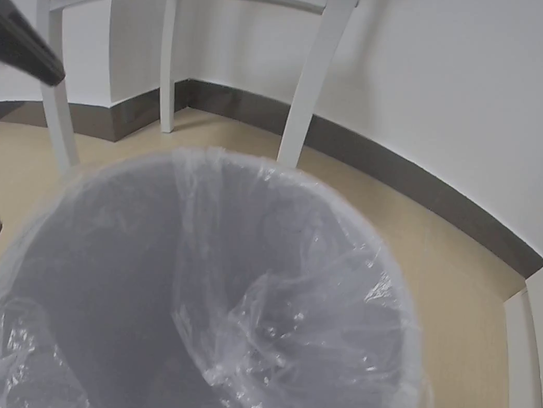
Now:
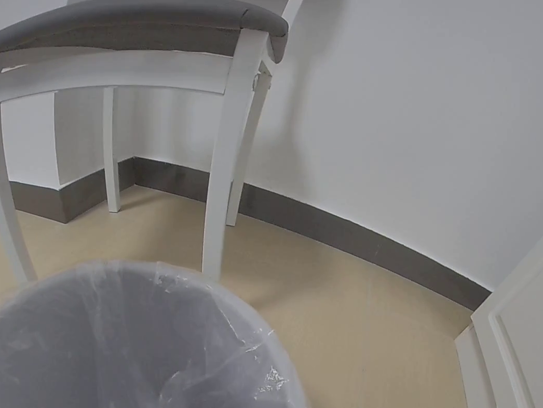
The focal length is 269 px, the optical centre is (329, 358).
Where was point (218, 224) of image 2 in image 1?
[296, 141]
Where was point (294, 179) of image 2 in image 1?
[360, 113]
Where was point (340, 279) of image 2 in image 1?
[398, 222]
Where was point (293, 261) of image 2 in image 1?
[352, 197]
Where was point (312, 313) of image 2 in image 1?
hidden
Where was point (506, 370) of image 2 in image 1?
out of view
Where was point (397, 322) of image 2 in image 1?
[452, 274]
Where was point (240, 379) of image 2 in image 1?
[339, 286]
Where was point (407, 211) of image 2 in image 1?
[476, 163]
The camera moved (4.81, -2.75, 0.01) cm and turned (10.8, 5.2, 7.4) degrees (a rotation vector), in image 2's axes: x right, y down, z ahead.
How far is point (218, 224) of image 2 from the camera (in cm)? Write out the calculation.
Match in image 1: (296, 141)
Lens distortion: too large to triangulate
Depth ≈ 30.5 cm
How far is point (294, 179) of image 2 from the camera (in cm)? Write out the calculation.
Match in image 1: (360, 113)
Lens distortion: too large to triangulate
Depth ≈ 63.1 cm
